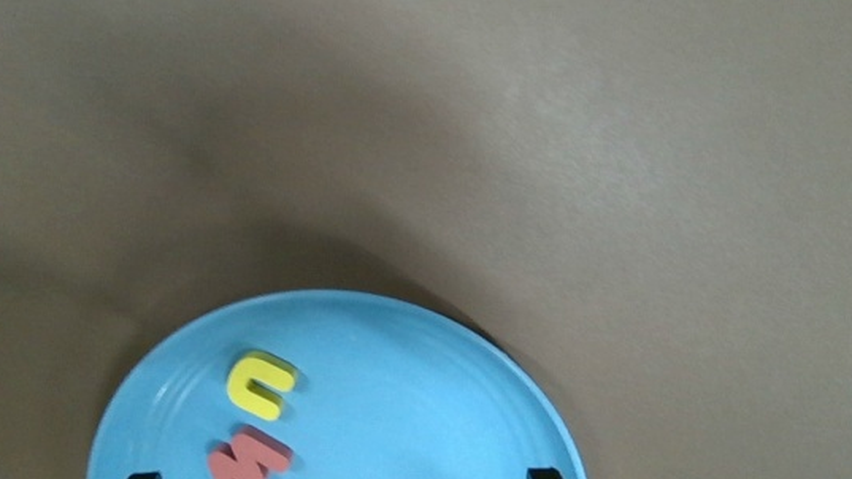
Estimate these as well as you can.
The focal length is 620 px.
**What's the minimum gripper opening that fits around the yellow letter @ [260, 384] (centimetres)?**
2.2 cm

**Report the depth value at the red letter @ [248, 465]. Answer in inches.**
9.8 in

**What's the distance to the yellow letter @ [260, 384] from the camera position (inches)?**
9.6 in

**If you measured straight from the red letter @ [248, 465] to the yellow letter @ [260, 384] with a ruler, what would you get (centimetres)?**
3.4 cm

